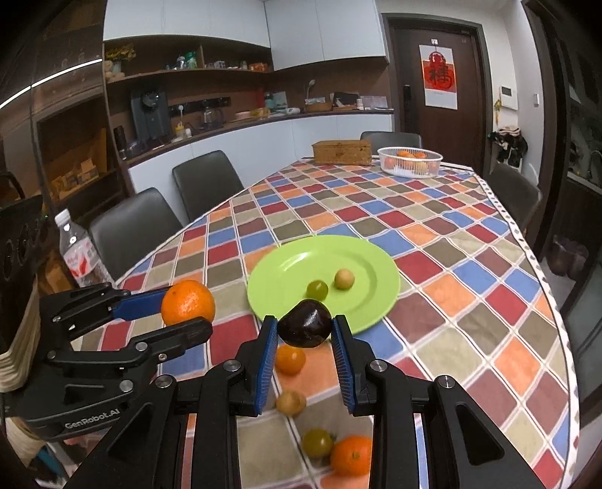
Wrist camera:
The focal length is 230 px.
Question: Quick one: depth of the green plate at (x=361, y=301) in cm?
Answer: 30.0

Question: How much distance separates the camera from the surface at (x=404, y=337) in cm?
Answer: 24.8

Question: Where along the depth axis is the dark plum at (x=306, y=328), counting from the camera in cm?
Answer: 11.2

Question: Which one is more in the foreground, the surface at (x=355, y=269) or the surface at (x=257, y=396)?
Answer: surface at (x=257, y=396)

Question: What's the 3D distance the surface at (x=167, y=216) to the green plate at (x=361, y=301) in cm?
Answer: 89.0

